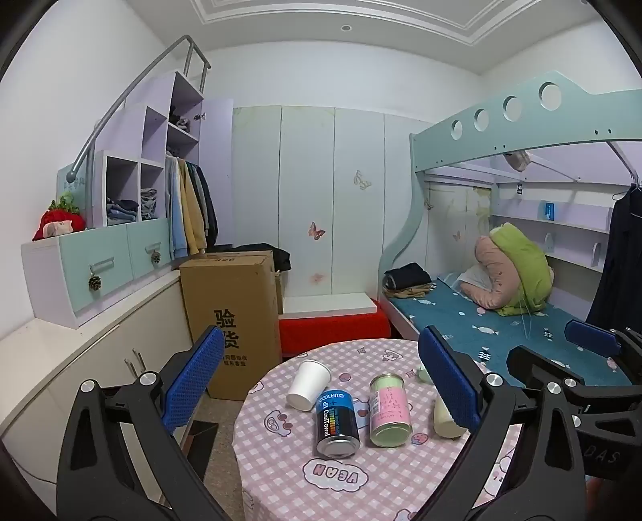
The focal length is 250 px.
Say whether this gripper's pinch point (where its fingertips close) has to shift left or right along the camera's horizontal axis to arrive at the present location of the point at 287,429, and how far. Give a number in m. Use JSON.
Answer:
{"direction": "left", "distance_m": 0.060}

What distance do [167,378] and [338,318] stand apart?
1.542 metres

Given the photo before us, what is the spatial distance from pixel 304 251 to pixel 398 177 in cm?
93.3

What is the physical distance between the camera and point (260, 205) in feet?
5.672

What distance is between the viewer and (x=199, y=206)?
136.4cm

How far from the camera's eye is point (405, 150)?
175.6 cm

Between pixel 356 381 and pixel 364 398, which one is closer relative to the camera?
pixel 364 398

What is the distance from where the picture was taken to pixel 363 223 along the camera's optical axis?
184.0cm

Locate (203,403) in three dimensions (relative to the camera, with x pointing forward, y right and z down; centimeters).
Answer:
(112.9, -68.8, 85.4)

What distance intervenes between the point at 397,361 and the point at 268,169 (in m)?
1.557

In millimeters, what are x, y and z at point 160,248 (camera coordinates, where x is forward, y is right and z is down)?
(1041, -807, -44)

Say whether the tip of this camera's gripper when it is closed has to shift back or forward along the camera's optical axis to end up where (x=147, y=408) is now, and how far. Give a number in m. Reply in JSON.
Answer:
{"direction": "back", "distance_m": 0.083}

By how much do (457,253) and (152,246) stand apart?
2244mm

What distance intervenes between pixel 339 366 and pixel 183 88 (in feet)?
5.853

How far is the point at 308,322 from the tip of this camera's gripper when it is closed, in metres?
1.432

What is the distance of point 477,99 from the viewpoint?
173.6 centimetres

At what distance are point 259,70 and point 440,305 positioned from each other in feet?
7.336

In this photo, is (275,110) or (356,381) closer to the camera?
(356,381)

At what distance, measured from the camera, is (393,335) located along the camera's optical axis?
1653mm

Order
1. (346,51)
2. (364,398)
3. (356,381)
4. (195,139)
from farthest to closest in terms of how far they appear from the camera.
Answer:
(346,51) → (195,139) → (356,381) → (364,398)

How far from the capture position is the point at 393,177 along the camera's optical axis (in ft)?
5.873

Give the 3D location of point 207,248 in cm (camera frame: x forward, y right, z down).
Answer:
(154.2, -77.4, -6.0)

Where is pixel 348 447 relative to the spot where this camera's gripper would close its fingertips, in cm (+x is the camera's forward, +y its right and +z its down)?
(14.9, 3.9, 24.4)

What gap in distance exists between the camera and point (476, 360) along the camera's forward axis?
0.879 meters

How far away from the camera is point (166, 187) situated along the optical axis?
109.8 cm

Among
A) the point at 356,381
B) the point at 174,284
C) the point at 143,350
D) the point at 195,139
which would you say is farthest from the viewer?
the point at 195,139

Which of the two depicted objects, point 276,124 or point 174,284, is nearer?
point 174,284
